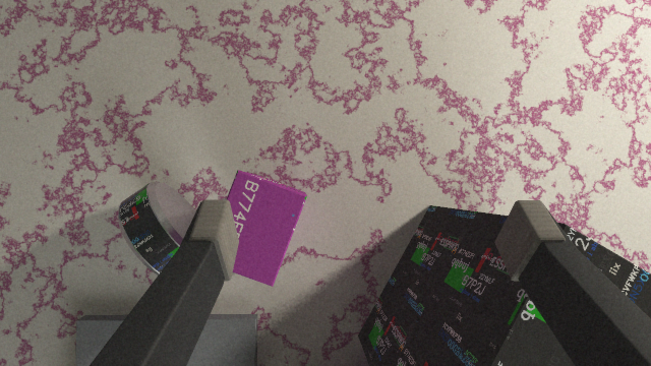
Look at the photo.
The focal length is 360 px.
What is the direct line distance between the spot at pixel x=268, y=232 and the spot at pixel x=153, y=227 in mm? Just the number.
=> 125
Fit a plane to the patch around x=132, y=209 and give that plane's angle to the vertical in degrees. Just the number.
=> 52
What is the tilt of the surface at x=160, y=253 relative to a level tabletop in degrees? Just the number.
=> 21
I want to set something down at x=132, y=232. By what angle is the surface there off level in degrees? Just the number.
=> 14
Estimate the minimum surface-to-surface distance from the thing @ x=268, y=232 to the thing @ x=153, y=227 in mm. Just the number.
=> 32
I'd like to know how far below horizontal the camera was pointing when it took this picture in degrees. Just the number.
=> 86
